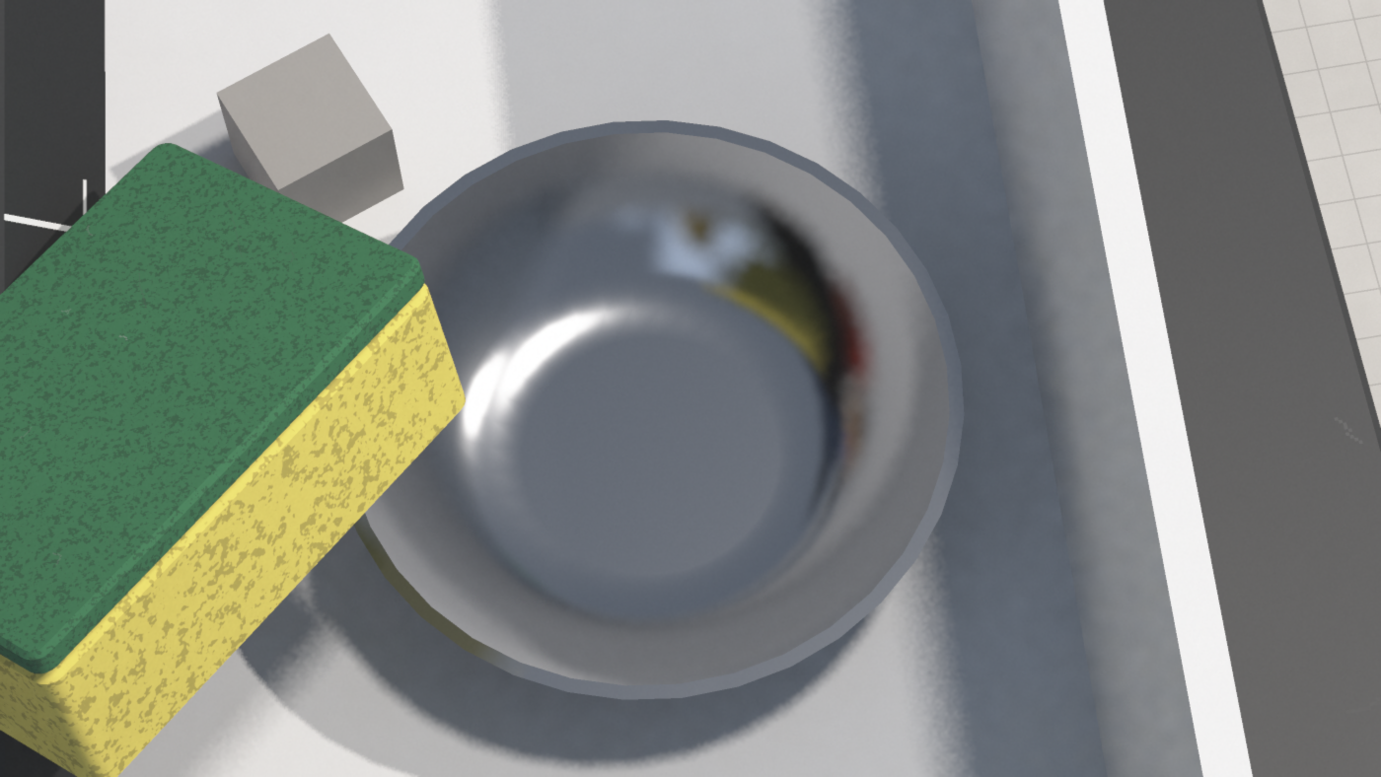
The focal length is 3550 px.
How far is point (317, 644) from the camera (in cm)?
75.1
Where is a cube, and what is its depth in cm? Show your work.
Location: (313, 132)
Opposite edges: (271, 64), (353, 216)
Apparent size = √((353 − 271)² + (216 − 64)²) = 173 px
Physical size ≈ 3.9 cm
Distance from the camera = focal length × physical size ÷ apparent size = 3550 × 3.9 ÷ 173 = 80.0 cm
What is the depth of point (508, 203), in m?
0.765
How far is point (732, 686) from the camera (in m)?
0.710
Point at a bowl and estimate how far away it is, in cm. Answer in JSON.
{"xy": [669, 412], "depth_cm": 76.7}
